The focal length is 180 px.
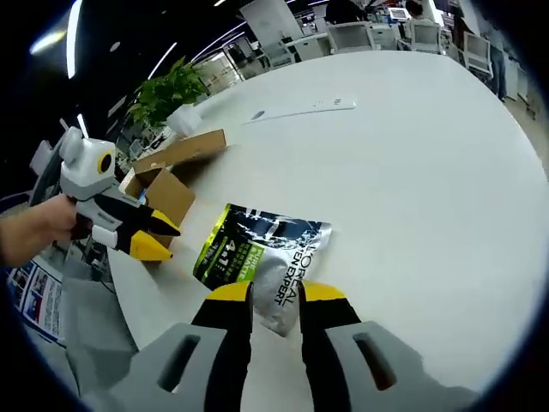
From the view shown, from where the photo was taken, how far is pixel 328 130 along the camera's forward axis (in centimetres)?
27.3

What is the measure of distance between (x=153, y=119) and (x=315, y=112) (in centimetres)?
70.8

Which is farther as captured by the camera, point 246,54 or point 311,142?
point 246,54

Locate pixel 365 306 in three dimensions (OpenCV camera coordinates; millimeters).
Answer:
(76, 87, 119)

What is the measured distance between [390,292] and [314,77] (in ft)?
1.938

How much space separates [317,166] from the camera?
0.776ft

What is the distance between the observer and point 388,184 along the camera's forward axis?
172 mm

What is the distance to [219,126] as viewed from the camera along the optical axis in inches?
21.19

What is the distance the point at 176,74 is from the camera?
513 mm

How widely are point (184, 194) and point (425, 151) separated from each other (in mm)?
397

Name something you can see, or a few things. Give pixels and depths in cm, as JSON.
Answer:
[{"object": "potted green plant", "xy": [167, 86], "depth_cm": 52.2}, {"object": "box", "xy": [167, 176], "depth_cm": 27.8}, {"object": "pouch", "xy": [262, 257], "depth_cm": 18.7}]

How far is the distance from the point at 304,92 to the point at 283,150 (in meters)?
0.252

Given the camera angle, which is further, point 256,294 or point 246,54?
point 246,54

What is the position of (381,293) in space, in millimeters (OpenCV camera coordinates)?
(89, 77, 119)

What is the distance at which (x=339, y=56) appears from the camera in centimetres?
56.5

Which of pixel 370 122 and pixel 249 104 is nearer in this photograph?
pixel 370 122

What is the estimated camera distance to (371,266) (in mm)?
137

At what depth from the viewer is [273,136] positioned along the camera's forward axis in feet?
1.097
